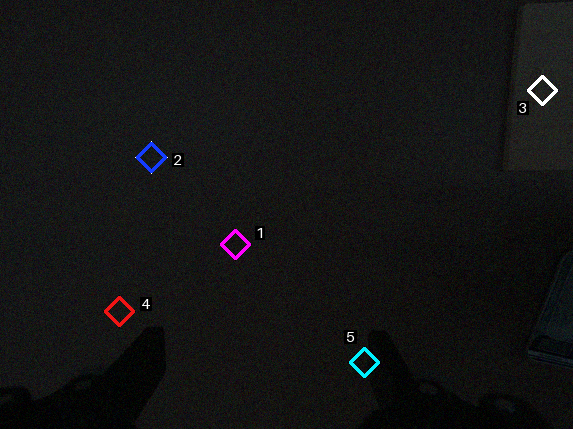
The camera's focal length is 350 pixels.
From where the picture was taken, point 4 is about 0.622 m away.
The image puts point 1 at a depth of 0.593 m.
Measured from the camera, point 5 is 0.625 m away.
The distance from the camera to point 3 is 0.521 m.
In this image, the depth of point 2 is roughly 0.569 m.
